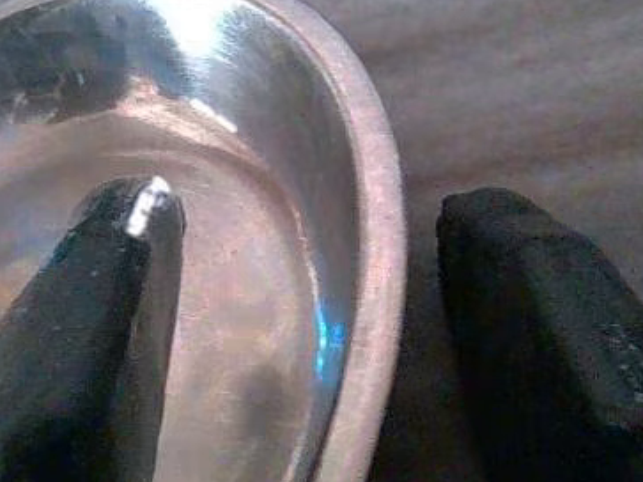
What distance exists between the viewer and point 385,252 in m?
0.077

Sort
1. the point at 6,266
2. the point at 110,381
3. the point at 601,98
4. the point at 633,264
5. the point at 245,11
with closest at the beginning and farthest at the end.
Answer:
the point at 110,381 → the point at 633,264 → the point at 601,98 → the point at 245,11 → the point at 6,266

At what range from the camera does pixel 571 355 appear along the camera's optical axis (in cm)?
6.8

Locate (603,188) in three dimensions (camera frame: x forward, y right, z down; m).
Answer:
(0.094, 0.036, -0.007)

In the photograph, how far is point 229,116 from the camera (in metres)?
0.147

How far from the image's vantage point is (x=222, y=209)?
138 mm

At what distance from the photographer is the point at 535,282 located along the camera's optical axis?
76 mm

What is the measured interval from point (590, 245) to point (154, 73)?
0.104 meters

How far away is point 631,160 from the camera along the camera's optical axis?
97 millimetres

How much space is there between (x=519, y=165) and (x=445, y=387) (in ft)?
0.119

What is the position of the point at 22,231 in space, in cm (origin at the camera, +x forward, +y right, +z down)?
(16.6, -7.1, -0.2)

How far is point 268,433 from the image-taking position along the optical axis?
0.109 m

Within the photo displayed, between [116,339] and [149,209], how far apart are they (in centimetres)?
3.2

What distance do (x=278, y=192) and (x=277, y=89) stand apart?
0.019m

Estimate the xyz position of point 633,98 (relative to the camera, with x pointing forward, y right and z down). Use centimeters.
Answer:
(10.4, 4.4, -2.0)

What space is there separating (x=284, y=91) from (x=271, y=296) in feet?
0.122

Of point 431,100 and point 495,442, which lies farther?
point 431,100

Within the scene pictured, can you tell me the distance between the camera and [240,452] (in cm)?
10.7

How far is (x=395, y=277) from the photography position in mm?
77

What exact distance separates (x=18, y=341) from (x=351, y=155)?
0.056 meters

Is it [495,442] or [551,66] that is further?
[551,66]

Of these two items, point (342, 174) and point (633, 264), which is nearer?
point (633, 264)

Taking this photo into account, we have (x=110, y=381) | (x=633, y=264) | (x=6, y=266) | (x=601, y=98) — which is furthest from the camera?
(x=6, y=266)
